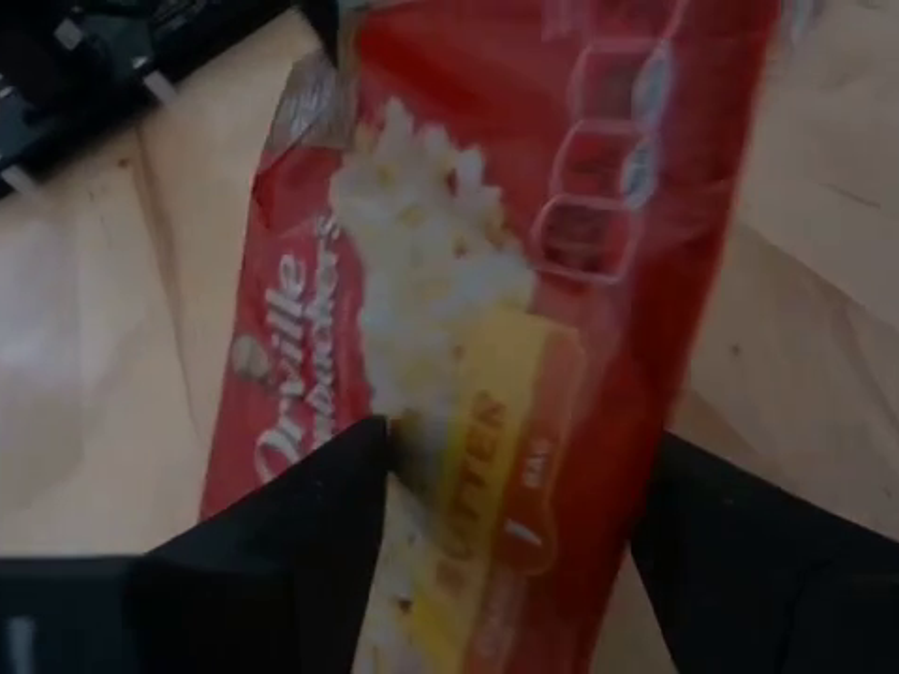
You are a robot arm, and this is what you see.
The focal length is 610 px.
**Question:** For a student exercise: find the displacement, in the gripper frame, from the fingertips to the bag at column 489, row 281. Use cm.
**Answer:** 0.5 centimetres to the left, then 3.2 centimetres up, then 0.6 centimetres back

